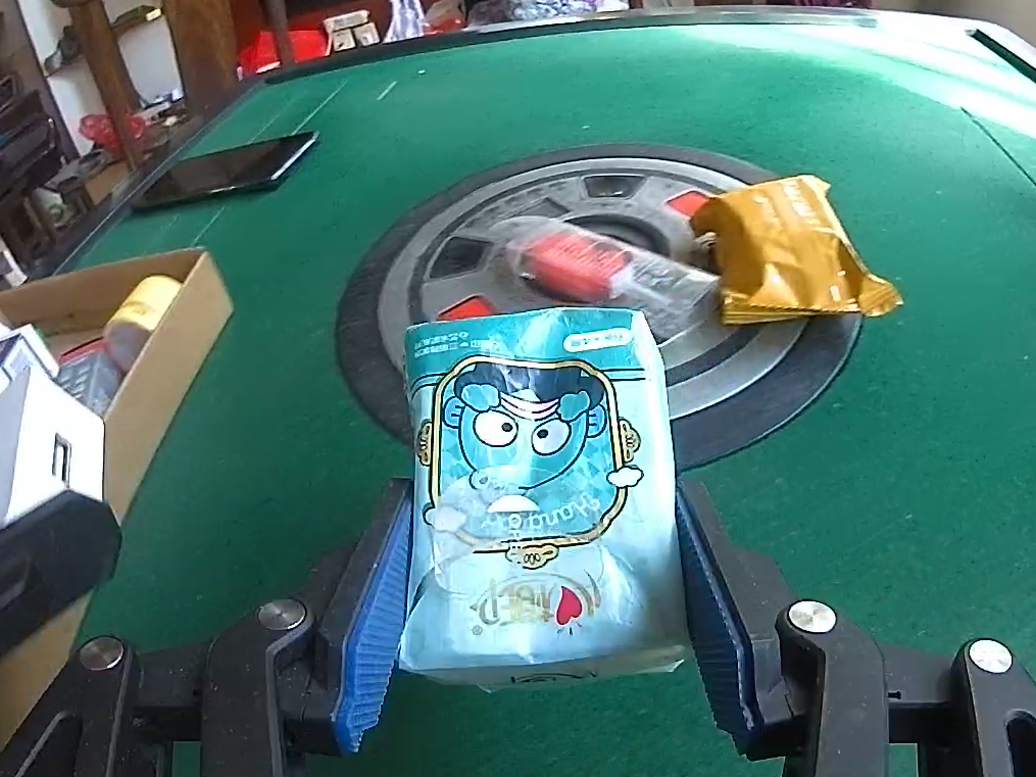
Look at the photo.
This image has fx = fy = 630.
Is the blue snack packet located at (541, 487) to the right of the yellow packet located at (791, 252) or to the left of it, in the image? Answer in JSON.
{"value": "left"}
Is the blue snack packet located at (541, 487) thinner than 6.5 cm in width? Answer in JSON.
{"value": true}
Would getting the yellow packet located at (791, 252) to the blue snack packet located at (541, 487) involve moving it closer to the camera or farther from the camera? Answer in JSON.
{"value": "closer"}
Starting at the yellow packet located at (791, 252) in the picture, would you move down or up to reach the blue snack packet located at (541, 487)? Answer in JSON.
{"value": "down"}
